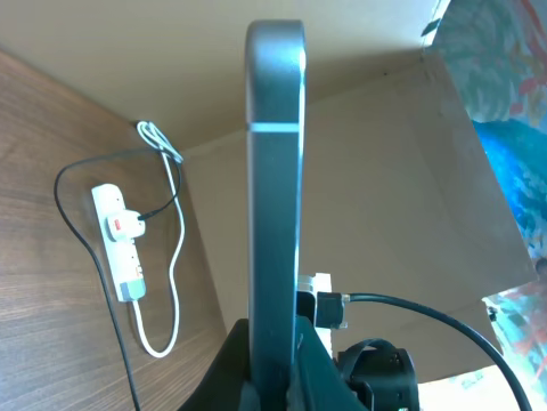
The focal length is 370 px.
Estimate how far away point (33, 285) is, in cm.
45.8
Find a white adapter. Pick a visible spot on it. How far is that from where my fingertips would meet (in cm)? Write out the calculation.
Where the fingertips would meet: at (269, 337), depth ≈ 9.5 cm
White adapter: at (121, 226), depth ≈ 59.9 cm
Ahead = object depth - fingertip depth = 59.9 - 9.5 = 50.4 cm
Right of the fingertips ≈ -24.6 cm
Down from the fingertips ≈ -0.1 cm
Distance = sqrt(ahead^2 + right^2 + down^2) = sqrt(50.4^2 + (-24.6)^2 + (-0.1)^2) = 56.1 cm
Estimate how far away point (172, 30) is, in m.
0.614
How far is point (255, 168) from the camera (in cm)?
6.0
